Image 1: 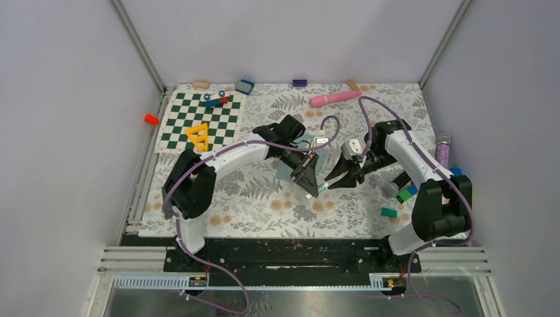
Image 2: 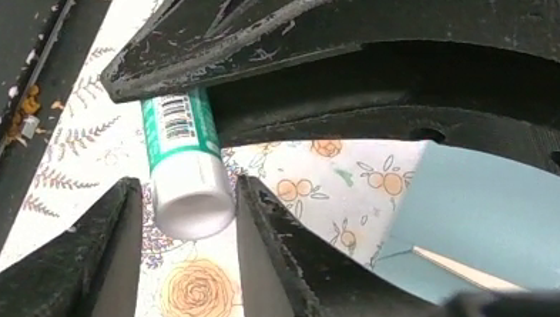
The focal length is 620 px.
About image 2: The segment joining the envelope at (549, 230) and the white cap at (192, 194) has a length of 284 millimeters.
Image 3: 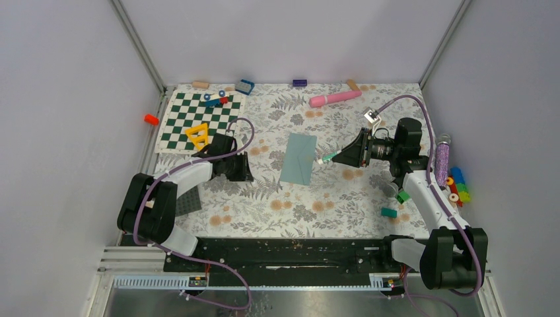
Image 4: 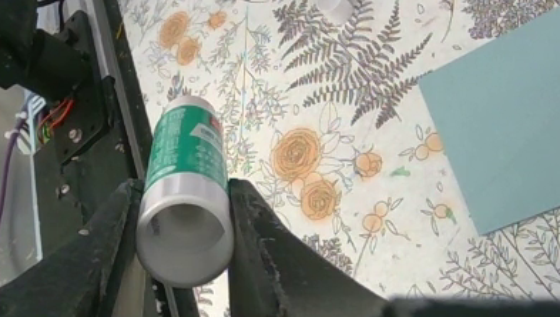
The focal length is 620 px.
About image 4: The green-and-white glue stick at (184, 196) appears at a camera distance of 117 millimeters.
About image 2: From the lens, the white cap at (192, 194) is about 143 millimeters away.
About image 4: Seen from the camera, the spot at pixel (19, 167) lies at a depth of 644 millimeters.
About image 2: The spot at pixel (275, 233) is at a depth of 106 millimeters.
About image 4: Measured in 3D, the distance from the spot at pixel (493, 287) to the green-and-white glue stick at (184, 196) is 259 millimeters.
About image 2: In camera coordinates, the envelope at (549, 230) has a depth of 370 millimeters.
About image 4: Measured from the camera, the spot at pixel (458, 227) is 359 millimeters away.
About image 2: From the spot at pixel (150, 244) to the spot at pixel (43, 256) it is 245 millimeters.
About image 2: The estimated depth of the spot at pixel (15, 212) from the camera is 330 millimeters.
